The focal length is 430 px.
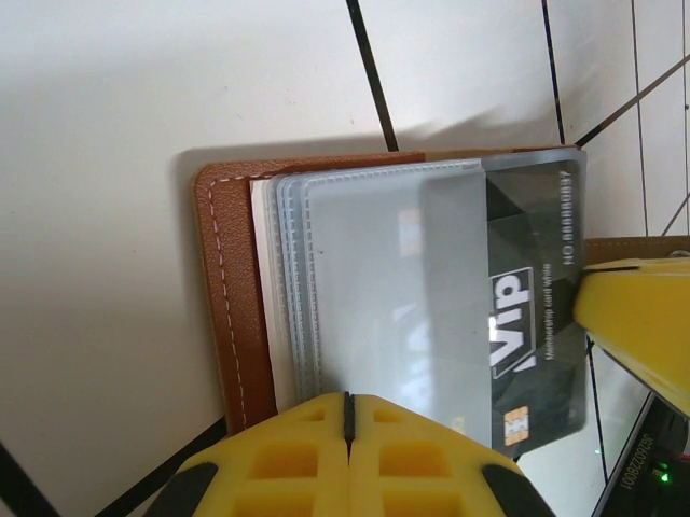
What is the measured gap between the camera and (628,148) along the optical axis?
0.229 meters

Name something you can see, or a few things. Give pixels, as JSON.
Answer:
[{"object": "clear sleeve", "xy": [388, 291]}]

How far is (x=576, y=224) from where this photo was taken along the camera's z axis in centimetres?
12.3

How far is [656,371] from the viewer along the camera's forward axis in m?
0.110

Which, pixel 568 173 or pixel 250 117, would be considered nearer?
pixel 250 117

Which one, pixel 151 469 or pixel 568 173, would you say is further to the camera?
pixel 568 173

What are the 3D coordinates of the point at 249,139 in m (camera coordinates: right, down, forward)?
(-0.019, -0.024, 0.085)

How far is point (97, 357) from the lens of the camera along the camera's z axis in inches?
2.77

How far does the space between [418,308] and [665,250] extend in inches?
5.04

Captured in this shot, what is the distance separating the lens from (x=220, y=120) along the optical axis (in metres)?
0.081

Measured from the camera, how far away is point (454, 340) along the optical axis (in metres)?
0.109

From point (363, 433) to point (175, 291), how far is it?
0.138 feet

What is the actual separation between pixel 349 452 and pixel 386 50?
0.306 ft

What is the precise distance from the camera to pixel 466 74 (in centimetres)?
13.0

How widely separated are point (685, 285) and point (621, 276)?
1.4 centimetres

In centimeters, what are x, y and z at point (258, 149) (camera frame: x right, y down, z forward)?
(-1.7, -2.3, 8.7)

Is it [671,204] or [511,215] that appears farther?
[671,204]

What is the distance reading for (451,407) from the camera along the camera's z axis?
11.1 cm
